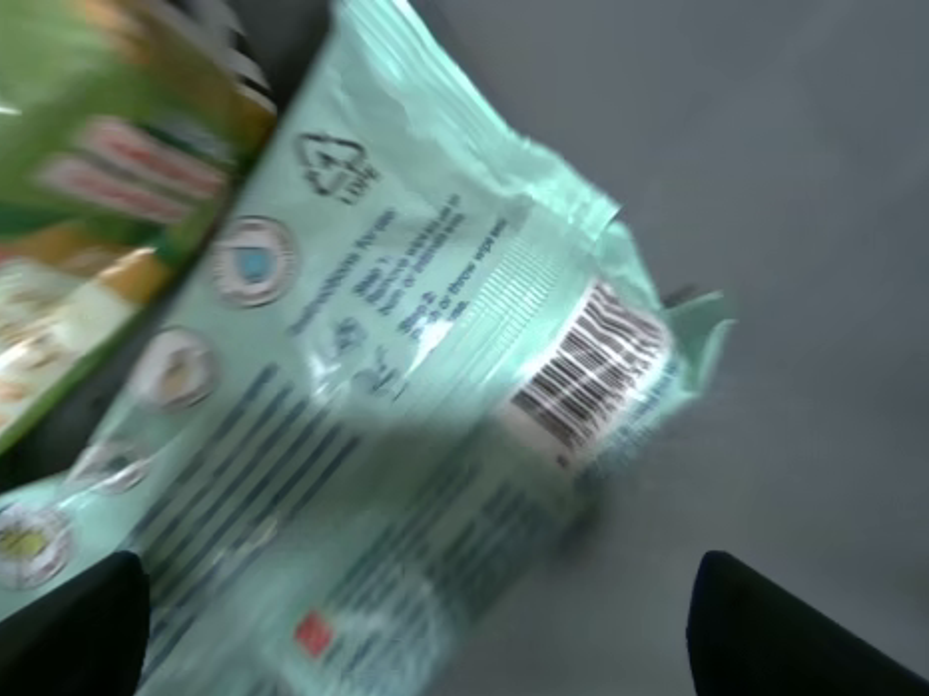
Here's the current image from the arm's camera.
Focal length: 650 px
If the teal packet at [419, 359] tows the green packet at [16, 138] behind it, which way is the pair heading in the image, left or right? right
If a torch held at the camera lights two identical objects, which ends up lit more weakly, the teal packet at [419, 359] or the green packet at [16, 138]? the teal packet
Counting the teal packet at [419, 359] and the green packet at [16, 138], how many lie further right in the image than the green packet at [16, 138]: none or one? one
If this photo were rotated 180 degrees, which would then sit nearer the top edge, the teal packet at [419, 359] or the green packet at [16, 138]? the teal packet
